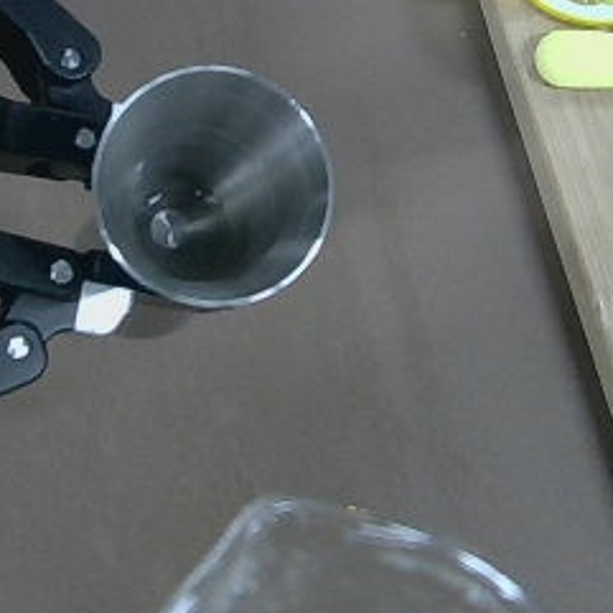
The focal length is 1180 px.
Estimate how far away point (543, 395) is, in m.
0.415
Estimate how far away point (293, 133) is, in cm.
24.2
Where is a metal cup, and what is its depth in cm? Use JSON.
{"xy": [214, 186], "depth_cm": 27.5}
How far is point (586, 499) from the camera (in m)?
0.403
